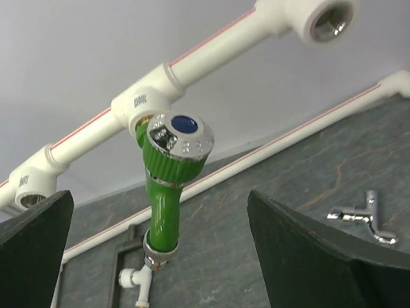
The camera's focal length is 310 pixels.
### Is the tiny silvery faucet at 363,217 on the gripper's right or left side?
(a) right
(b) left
a

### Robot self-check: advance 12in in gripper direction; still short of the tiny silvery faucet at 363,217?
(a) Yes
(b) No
b

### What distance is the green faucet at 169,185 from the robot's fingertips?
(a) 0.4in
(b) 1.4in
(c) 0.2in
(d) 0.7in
b

